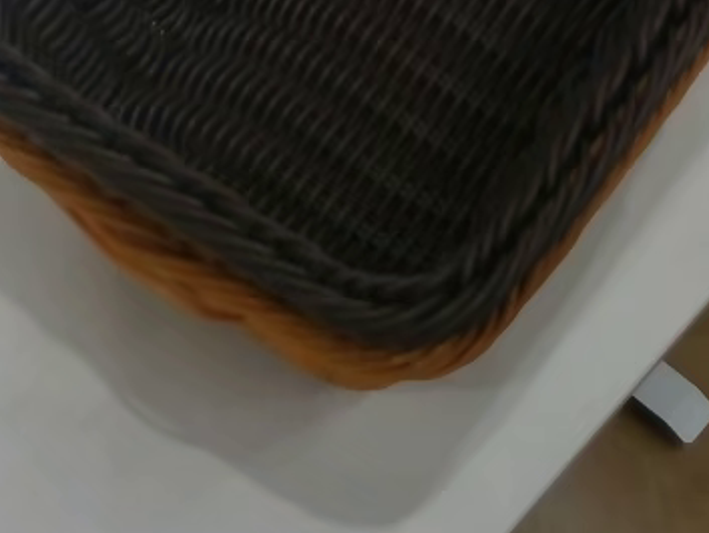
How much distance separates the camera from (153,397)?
449mm

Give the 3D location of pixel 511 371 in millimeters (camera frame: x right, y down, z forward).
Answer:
(59, 39, 459)

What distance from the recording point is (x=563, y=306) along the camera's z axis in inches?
18.54

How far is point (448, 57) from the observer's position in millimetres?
470

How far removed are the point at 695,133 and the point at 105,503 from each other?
0.912 feet

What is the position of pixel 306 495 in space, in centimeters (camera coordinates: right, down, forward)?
(-1.7, 8.1, 43.6)

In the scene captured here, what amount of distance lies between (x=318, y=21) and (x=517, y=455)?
0.182m

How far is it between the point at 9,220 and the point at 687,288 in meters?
0.262

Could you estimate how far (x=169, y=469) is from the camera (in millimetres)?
436

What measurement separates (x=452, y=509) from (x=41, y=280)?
17.6 centimetres

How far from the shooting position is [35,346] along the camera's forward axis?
1.502ft

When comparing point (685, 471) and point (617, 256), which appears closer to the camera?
point (617, 256)

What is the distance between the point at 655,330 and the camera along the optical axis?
0.466 m

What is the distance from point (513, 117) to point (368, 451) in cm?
13.5

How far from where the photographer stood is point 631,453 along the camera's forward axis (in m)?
1.267

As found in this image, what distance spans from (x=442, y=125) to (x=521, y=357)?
9.2cm

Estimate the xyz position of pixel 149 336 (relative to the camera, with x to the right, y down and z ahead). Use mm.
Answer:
(-76, 26, 460)

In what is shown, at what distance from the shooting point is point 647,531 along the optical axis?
1231 mm

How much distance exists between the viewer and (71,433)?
17.46 inches
